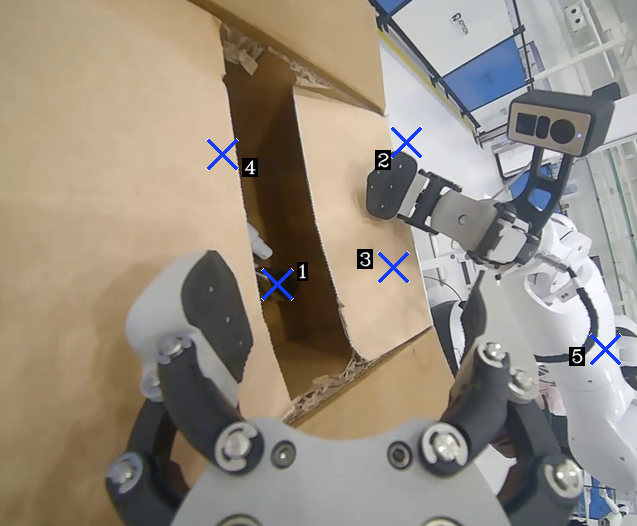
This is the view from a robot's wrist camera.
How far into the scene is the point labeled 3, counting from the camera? The camera is 0.253 metres from the point labeled 3.
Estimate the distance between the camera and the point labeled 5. Roughly 0.296 metres from the viewpoint.
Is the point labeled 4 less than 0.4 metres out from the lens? yes
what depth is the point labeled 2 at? 2.541 metres from the camera.
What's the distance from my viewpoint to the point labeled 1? Approximately 0.333 metres.
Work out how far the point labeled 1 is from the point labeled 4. Looks like 0.204 metres.
